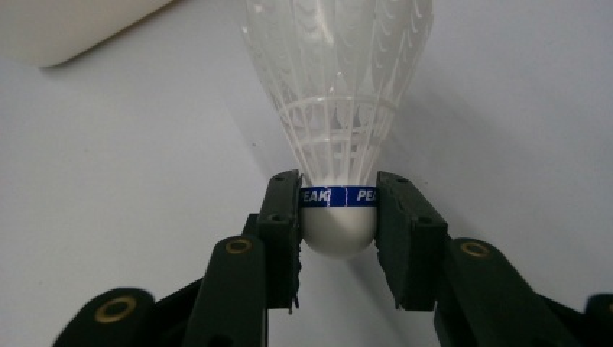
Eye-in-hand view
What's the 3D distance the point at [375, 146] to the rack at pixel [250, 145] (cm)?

I don't see the rack anywhere in the frame.

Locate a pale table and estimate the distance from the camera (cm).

[130, 180], 16.8 centimetres

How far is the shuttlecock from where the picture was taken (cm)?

Estimated at 7.7 centimetres.

